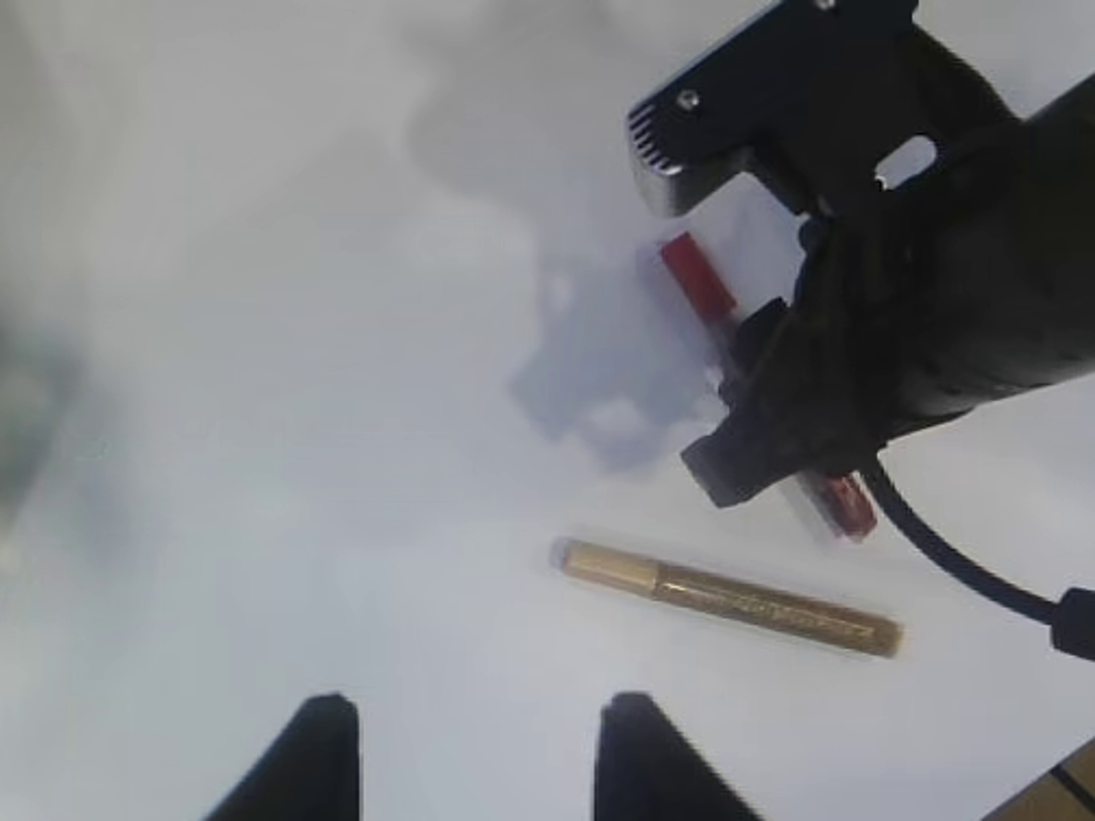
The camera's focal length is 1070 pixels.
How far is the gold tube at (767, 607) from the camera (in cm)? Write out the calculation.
True span ≈ 12.8 cm
Opposite edges: (562, 555), (899, 642)
Span in the image = sqrt((899 - 562)^2 + (642 - 555)^2) = 348 px
Distance from the camera = focal length * true span / span in the image = 1070 * 12.8 / 348 = 39.4 cm
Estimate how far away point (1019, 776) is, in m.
0.412
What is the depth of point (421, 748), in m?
0.379
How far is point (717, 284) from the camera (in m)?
0.386
